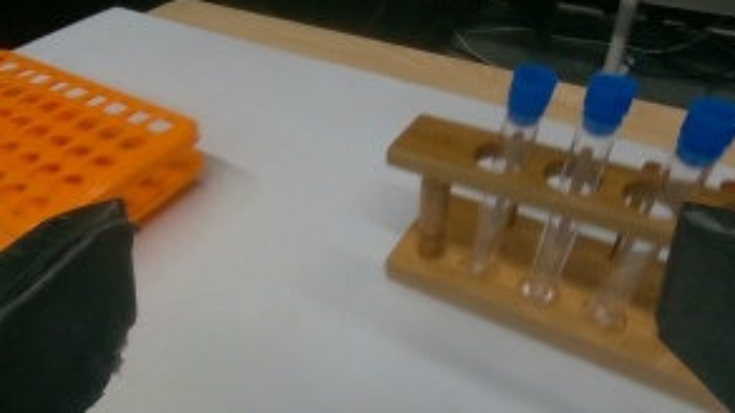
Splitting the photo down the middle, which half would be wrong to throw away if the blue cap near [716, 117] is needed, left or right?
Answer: right
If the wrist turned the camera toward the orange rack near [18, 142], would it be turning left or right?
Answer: left
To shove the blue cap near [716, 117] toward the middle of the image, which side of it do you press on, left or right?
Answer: right
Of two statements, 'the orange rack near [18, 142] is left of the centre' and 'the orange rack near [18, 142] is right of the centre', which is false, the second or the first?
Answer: the second
